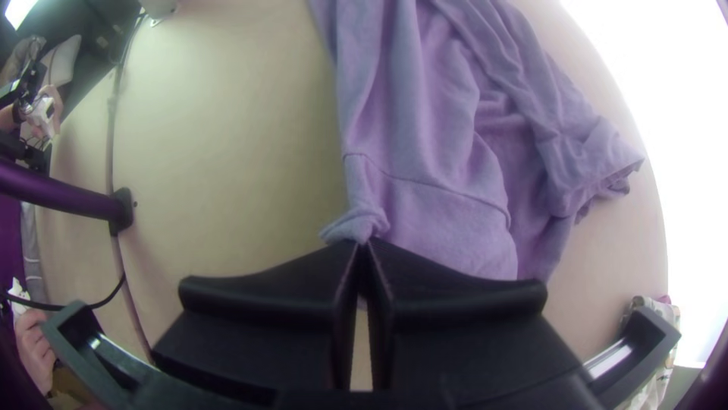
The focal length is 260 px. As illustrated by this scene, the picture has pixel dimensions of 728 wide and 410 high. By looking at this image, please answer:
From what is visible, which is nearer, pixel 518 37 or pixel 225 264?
pixel 225 264

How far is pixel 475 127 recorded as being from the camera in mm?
204

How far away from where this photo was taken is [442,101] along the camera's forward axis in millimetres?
216

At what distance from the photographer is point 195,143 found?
0.22m

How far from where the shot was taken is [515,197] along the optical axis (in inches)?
7.68

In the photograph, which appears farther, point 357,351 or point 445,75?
point 445,75

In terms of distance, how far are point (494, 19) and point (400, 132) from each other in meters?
0.20

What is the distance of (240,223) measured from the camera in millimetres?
201

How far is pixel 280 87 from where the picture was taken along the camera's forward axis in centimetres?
23.2

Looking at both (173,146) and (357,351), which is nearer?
(357,351)

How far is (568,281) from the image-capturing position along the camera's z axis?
0.19 metres

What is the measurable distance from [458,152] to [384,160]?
60 mm

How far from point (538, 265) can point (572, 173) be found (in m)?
0.09

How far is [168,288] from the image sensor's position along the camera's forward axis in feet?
0.60

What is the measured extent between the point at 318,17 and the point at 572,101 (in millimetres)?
309

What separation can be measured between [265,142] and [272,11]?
0.585ft

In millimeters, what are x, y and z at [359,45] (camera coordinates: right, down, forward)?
(-4, -118, 219)

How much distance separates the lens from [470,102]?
209 millimetres

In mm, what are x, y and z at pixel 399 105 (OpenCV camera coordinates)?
(28, -55, 202)

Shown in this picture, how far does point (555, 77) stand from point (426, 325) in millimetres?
321

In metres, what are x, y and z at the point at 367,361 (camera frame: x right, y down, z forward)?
(0.002, 0.154, 0.175)
